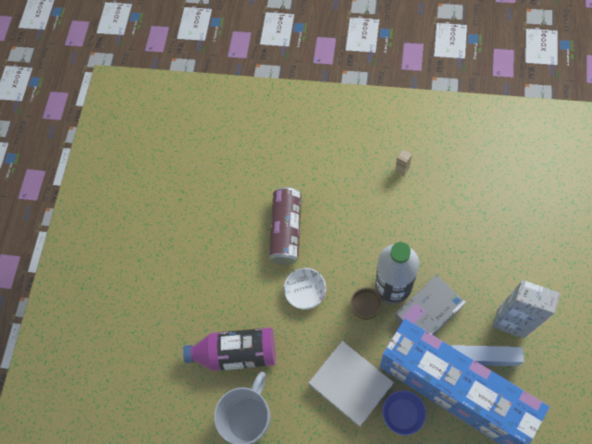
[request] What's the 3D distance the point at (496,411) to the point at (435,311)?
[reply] Approximately 21 cm
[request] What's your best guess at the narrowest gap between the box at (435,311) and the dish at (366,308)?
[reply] Approximately 3 cm
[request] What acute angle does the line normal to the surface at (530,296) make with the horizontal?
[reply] Approximately 90 deg
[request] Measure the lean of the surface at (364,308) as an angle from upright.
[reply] Approximately 90 deg
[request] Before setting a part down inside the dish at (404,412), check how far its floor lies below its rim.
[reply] Approximately 3 cm
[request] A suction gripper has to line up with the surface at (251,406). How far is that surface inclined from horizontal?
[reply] Approximately 0 deg
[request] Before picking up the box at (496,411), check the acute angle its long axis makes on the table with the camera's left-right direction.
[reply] Approximately 34 deg
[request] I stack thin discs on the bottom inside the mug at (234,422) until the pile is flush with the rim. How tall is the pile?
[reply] Approximately 7 cm
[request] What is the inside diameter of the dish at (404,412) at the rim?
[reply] Approximately 7 cm
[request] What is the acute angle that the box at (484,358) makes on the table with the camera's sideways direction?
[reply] Approximately 2 deg
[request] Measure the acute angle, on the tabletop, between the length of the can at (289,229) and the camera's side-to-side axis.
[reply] Approximately 87 deg
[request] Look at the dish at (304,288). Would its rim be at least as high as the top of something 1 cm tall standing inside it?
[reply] Yes
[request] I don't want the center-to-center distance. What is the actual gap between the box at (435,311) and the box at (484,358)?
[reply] Approximately 3 cm
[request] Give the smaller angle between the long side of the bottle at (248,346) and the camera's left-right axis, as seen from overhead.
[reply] Approximately 4 deg
